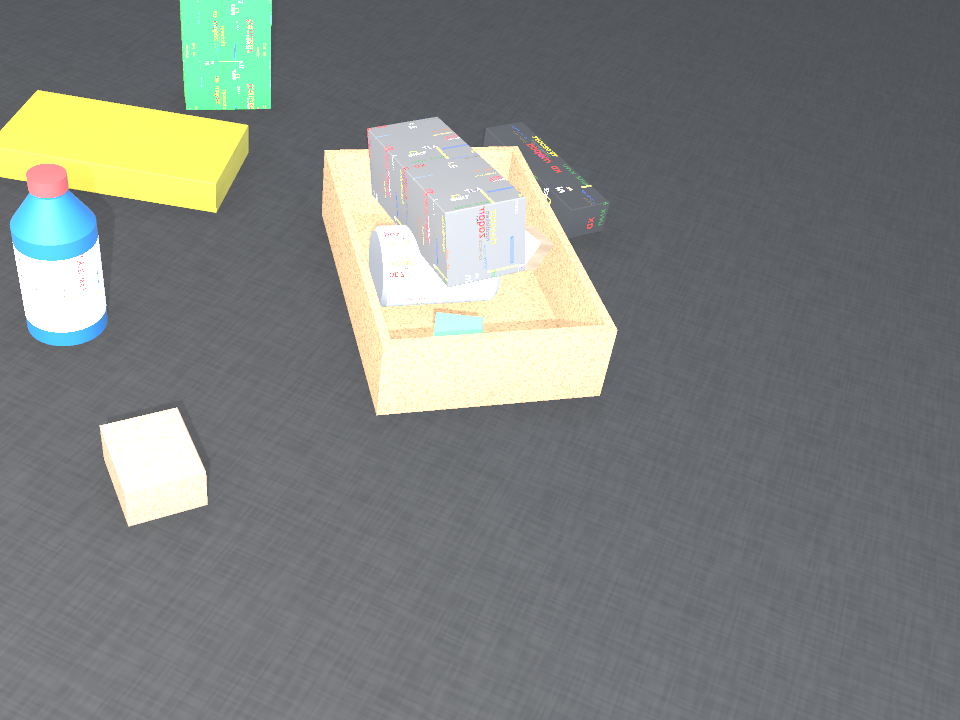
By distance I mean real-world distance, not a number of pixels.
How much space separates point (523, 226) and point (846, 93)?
795 millimetres

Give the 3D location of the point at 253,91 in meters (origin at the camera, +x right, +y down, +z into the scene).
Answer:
(-0.259, -0.307, 1.260)

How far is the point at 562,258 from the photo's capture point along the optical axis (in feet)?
3.326

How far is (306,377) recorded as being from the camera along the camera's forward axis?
0.941 m

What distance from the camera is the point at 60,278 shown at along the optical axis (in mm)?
887

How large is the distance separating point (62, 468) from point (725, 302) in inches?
25.17

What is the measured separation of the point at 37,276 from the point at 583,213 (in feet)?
1.757

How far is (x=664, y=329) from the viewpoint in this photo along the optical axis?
3.468ft

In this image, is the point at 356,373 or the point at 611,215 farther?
the point at 611,215

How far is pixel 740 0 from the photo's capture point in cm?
173.0

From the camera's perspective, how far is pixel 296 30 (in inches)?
56.96

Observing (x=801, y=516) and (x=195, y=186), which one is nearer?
(x=801, y=516)

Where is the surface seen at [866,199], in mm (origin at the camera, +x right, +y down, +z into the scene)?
(456, -189, 1300)

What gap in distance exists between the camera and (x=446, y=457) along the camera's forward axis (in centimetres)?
89.0

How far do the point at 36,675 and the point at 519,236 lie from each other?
0.496 metres

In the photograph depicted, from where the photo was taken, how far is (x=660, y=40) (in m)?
1.573

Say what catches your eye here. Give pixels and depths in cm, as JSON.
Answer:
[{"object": "box", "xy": [555, 180], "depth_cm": 116.9}]
